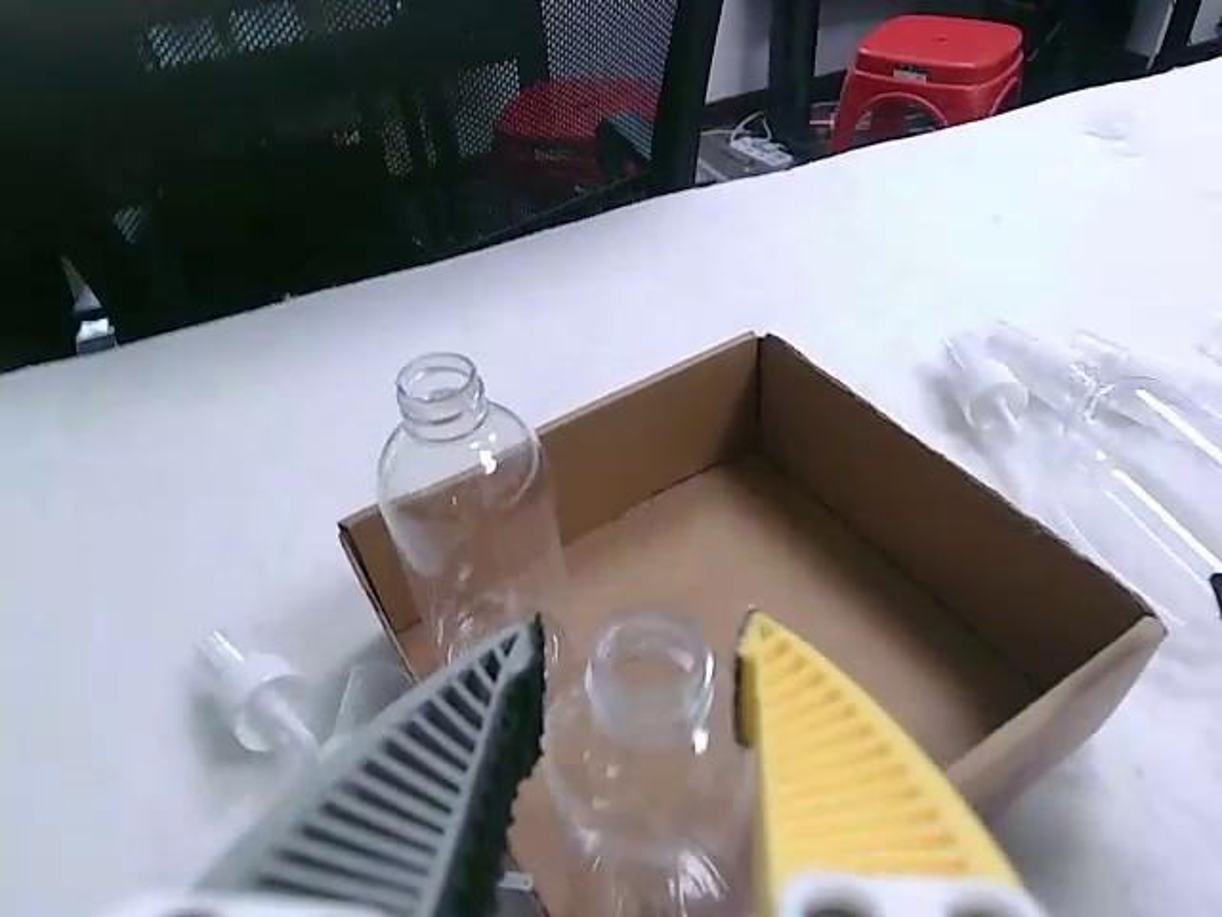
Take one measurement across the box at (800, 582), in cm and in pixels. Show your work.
True size: about 19.6 cm
Endpoints: (568, 416), (1051, 763)
Size in pixels = sqrt((1051 - 568)^2 + (763 - 416)^2) = 595 px
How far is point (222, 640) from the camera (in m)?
0.34
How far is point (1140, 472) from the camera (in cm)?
35.7
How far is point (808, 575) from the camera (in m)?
0.34
